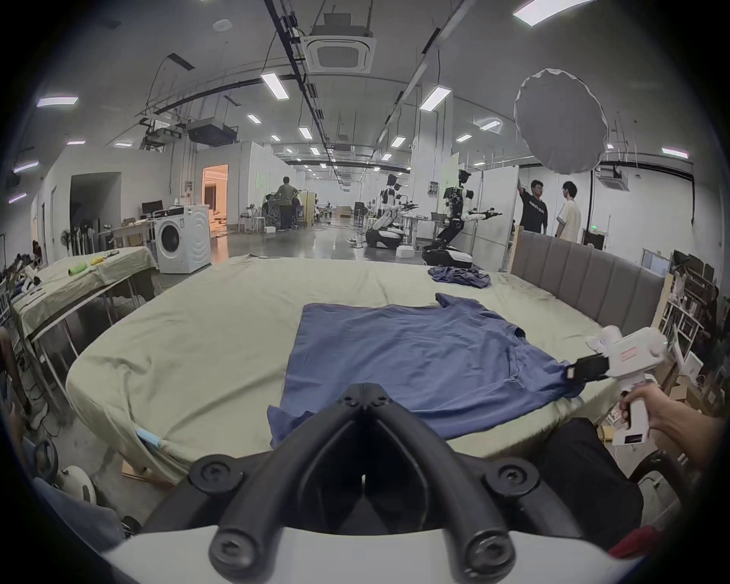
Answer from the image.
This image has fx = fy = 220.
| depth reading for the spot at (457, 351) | 46.6 centimeters |
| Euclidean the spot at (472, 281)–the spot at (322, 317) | 79.6 centimeters |
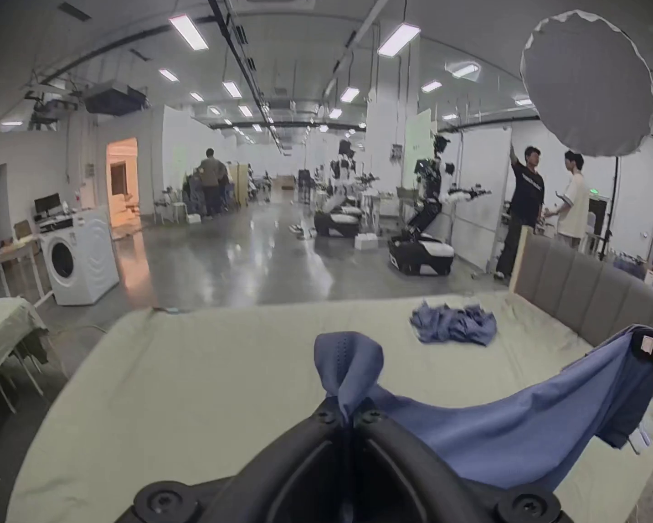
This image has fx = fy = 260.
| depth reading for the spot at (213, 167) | 565.2 centimeters |
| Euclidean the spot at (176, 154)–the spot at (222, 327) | 713.9 centimeters |
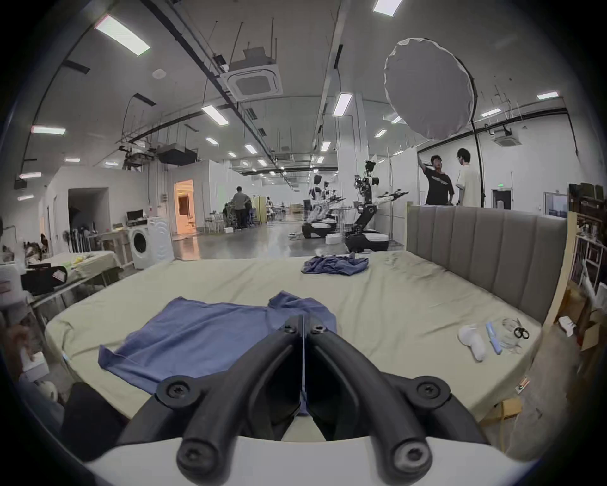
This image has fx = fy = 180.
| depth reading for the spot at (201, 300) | 62.7 centimeters |
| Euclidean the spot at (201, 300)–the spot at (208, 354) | 33.1 centimeters |
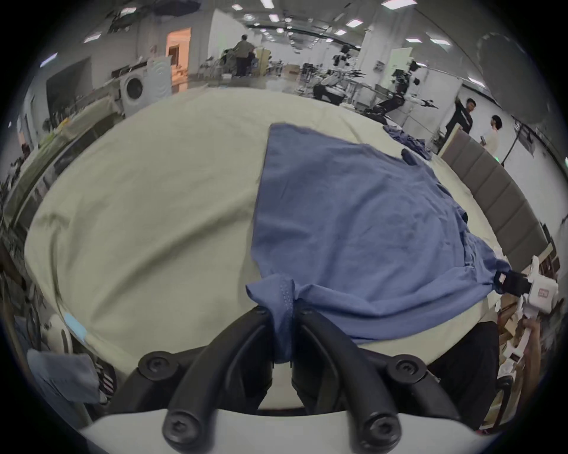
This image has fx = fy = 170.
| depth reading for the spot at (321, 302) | 12.9 centimeters |
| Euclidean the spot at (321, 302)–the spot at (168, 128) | 47.8 centimeters |
